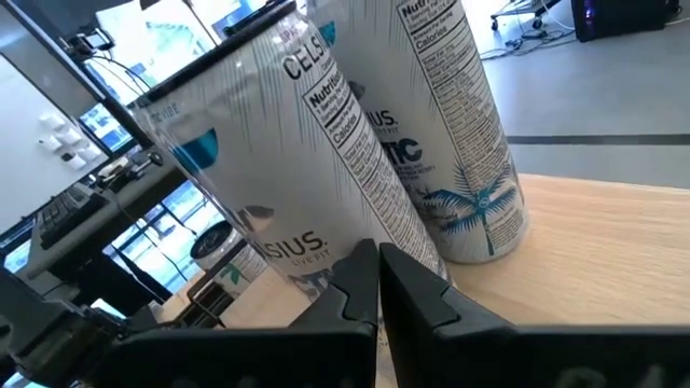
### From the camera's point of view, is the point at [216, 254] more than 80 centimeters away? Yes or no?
no

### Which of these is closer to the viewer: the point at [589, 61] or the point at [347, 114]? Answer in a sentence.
The point at [347, 114] is closer to the camera.

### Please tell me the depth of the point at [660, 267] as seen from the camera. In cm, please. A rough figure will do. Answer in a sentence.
It's 15 centimeters away.

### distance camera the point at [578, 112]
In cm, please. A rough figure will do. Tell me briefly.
179 centimeters from the camera.

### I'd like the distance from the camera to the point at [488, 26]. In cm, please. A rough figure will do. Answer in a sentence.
The point at [488, 26] sits about 327 centimeters away.

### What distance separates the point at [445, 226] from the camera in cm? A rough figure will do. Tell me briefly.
18 centimeters.

